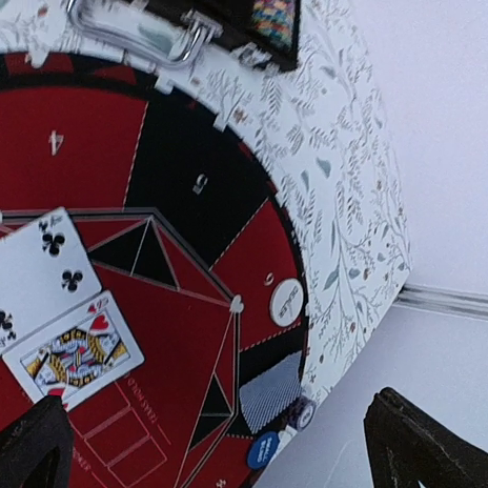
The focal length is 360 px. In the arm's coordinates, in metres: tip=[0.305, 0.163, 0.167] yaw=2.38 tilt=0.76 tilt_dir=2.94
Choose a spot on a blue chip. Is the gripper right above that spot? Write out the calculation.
Blue chip: at (265, 446)
Spot straight below the gripper: (66, 307)
Error right in the picture: about 0.187 m
Error up in the picture: about -0.198 m
Picture right, in the arm's axes = (cos(yaw), sin(yaw)) = (cos(2.38), sin(2.38)) = (-0.724, 0.690)
Picture up, in the arm's axes = (-sin(yaw), cos(yaw)) = (-0.690, -0.724)
Move = error right * picture right + error up * picture up = 0.187 * (-0.724, 0.690) + (-0.198) * (-0.690, -0.724) = (0.001, 0.272) m
Goal = tip + move = (0.305, 0.163) + (0.001, 0.272) = (0.306, 0.435) m
Length of the move = sqrt(0.001^2 + 0.272^2) = 0.272 m
Lined up (within 0.02 m)? 0.272 >= 0.02, so no
